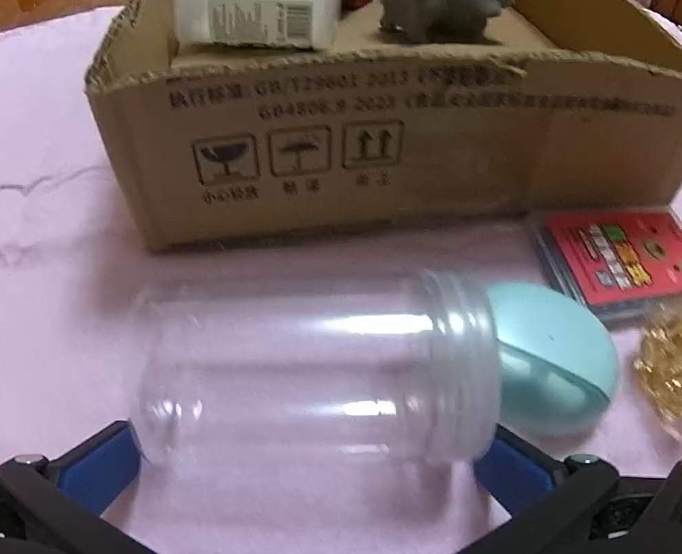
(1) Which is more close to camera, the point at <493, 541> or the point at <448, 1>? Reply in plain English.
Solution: That's the point at <493, 541>.
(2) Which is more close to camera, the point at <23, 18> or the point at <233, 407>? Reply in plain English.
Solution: That's the point at <233, 407>.
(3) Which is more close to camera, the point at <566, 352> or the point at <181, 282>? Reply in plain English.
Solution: That's the point at <566, 352>.
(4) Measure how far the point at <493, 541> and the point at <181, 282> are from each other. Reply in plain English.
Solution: Estimated: 0.144m.
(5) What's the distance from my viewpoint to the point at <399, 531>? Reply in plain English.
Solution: The depth is 0.132m.
